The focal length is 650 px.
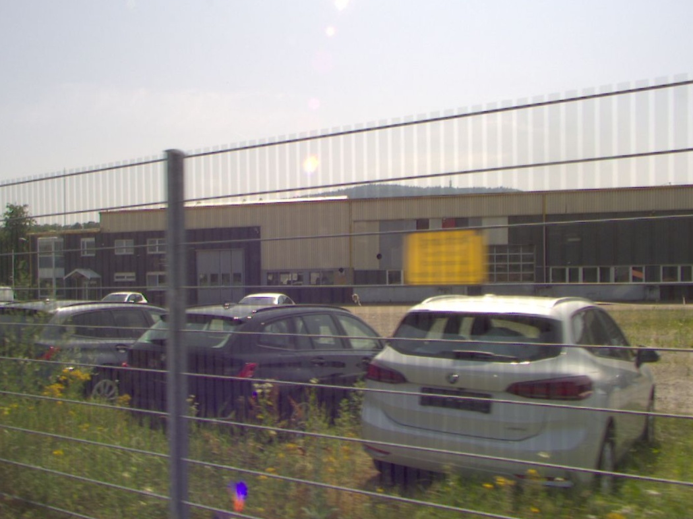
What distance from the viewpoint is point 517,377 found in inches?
177

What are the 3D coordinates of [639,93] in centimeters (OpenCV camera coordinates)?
(90, -50, 217)

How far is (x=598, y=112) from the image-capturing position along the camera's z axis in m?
2.25

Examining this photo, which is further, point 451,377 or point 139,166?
point 451,377

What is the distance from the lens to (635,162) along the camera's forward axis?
2.26 m

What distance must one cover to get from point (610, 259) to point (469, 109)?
2091 inches

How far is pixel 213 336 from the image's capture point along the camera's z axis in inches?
115

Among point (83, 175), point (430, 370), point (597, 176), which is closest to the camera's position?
point (597, 176)

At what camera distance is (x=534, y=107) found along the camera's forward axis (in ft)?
7.62

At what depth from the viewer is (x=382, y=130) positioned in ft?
8.38

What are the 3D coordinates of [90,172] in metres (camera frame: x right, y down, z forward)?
(-1.36, -0.45, 3.32)

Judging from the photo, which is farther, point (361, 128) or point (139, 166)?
point (139, 166)

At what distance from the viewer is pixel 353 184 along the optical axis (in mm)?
2610

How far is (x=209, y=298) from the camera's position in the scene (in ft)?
9.35

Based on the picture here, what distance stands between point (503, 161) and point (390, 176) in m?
0.41

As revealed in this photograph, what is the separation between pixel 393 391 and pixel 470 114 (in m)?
3.00

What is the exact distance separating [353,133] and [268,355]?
3.16 ft

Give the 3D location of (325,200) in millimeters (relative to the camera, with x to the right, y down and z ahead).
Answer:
(-1899, -4737, 55026)

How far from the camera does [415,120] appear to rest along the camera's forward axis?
2.51 metres

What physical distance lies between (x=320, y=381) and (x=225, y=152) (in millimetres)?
2789

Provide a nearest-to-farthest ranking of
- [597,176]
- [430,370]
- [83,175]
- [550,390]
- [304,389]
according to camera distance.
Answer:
[597,176]
[83,175]
[550,390]
[430,370]
[304,389]

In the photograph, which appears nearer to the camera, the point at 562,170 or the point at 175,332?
the point at 562,170

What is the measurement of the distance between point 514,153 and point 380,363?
293 cm
